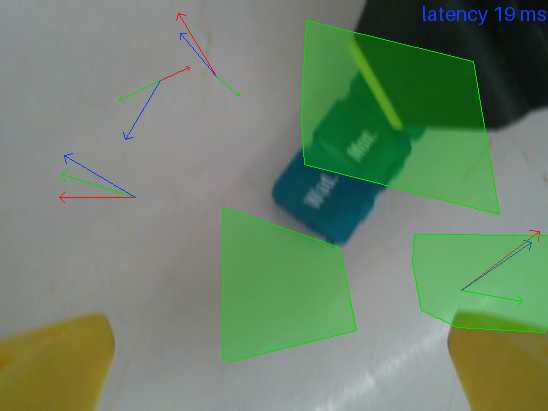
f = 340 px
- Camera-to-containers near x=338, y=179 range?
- 14 cm.
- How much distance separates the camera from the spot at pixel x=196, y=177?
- 16 cm.
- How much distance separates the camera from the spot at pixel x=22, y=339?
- 7 cm.
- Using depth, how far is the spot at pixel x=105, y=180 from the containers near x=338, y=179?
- 11 cm.
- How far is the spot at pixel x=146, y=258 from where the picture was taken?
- 16 cm.
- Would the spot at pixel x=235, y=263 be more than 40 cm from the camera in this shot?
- No.
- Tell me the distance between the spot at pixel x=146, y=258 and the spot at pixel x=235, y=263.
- 4 cm.
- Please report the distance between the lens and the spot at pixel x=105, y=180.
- 16 cm.
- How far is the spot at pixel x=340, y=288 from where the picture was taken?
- 16 cm.
